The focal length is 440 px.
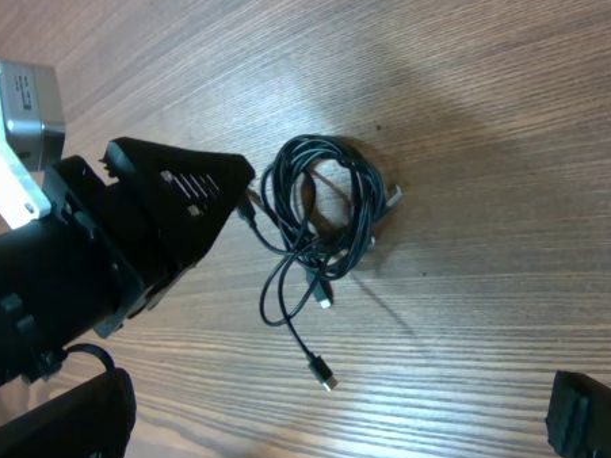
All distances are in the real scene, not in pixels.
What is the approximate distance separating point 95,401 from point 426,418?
11.61 inches

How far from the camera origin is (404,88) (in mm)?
291

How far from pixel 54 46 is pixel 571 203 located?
56.8 cm

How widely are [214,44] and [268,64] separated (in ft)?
0.208

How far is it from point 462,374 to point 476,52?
0.215m

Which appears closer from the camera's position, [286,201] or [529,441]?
[529,441]

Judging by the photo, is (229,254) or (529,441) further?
(229,254)

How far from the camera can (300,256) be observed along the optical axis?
0.353 meters

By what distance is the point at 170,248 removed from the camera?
0.656ft

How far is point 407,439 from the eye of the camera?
1.107ft

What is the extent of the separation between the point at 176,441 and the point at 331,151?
0.412 meters

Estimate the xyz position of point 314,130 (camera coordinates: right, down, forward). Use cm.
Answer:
(0.8, -7.6, 34.0)

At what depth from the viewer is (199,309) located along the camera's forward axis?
46.2 centimetres

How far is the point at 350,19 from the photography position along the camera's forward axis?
1.006ft

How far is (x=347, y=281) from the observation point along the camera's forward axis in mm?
346

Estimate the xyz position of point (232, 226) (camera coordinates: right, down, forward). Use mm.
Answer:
(-66, -2, 413)

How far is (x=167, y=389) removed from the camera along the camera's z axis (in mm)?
525

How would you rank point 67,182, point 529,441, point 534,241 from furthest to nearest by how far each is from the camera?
point 529,441
point 534,241
point 67,182

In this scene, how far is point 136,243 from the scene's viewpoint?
0.633ft

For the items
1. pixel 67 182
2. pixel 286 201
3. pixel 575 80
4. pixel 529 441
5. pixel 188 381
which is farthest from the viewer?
pixel 188 381

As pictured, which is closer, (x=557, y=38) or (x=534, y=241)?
(x=557, y=38)

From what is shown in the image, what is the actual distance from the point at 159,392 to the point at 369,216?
0.377 meters

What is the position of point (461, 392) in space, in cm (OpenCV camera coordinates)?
(11.2, 11.7, 30.3)
